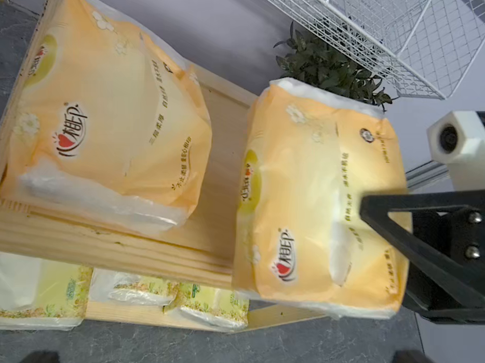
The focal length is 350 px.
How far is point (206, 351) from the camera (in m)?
0.44
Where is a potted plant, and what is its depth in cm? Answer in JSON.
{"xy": [315, 64], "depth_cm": 51.5}
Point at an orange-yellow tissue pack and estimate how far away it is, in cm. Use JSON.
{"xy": [323, 152], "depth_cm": 22.1}
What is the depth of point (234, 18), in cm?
54.1
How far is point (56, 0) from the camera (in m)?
0.24
